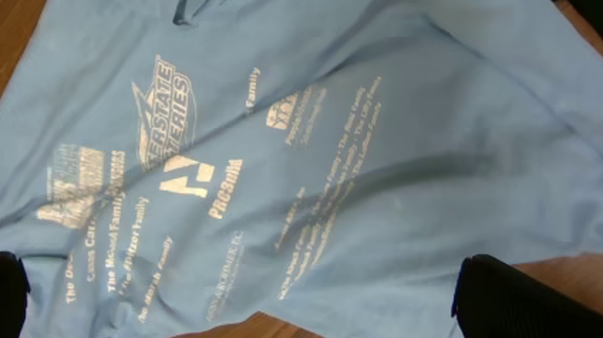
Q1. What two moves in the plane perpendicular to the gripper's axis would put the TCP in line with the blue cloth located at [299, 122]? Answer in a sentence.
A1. Move the gripper 46 mm to the right and 94 mm down.

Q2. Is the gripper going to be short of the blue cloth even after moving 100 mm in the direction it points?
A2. yep

